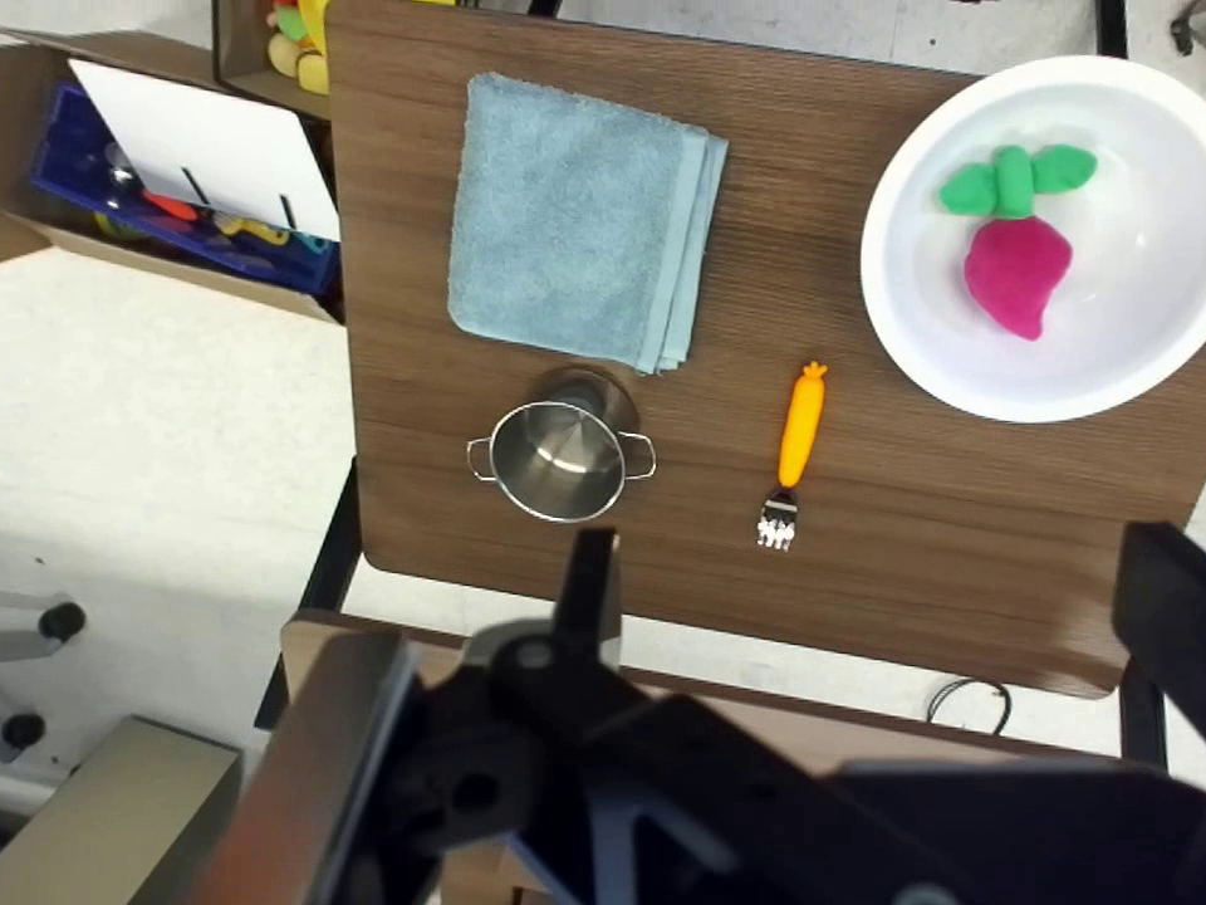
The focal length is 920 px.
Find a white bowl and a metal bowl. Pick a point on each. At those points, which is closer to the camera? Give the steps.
White bowl: pixel (1166, 301), depth ≈ 53.7 cm
Metal bowl: pixel (557, 459), depth ≈ 69.1 cm
Compare the depths: 53.7 < 69.1
Closer: white bowl
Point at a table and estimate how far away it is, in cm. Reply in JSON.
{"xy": [941, 542], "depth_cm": 70.0}
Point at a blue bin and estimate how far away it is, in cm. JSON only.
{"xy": [72, 145], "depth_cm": 115.5}
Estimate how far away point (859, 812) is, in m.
0.078
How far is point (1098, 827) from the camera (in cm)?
8.8
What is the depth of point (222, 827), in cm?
196.6
